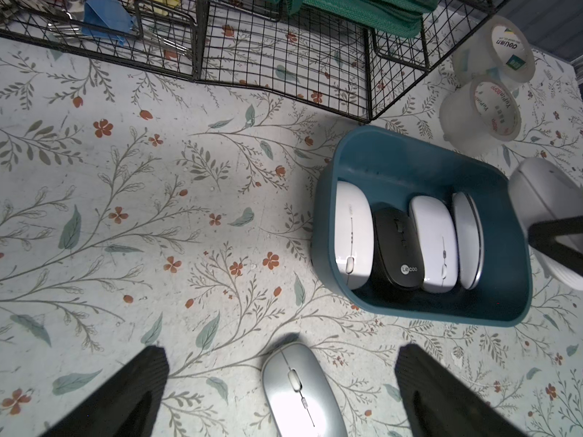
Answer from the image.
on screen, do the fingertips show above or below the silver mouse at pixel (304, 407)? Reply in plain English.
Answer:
The fingertips appear above the silver mouse at pixel (304, 407) in the 2D image.
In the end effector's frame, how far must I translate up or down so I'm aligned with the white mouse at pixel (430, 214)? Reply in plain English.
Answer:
The TCP, moving up or down in the gripper's frame to center on the white mouse at pixel (430, 214), needs to go 40 mm down.
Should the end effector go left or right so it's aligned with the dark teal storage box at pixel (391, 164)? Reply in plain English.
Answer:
Right for the dark teal storage box at pixel (391, 164).
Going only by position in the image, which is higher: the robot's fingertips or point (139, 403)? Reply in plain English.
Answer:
The robot's fingertips are higher in the image.
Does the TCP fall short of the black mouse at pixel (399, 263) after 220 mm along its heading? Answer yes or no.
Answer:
No
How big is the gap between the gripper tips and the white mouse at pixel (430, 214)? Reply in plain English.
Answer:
I'd put it at 274 mm.
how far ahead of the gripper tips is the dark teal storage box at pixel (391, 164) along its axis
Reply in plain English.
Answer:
Around 218 mm forward.
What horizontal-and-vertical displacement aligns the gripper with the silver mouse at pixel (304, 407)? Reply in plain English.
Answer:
23 mm to the right and 141 mm down in the end effector's frame.
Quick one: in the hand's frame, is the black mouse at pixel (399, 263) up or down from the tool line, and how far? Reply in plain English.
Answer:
The up/down offset of the black mouse at pixel (399, 263) from the tool axis, in gripper coordinates, is 66 mm down.
